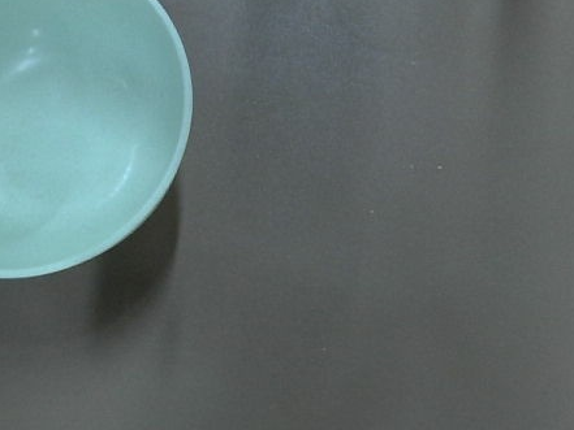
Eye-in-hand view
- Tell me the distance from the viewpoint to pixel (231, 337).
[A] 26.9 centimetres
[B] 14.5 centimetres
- A
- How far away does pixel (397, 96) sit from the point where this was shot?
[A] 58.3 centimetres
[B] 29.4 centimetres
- B
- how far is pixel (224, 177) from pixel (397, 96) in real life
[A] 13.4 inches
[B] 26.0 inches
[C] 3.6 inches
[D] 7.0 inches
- C
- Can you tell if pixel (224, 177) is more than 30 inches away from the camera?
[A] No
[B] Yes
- A
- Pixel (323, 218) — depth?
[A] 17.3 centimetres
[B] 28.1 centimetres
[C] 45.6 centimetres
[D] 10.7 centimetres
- B
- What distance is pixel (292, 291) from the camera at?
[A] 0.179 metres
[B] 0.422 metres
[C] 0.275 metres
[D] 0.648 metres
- C
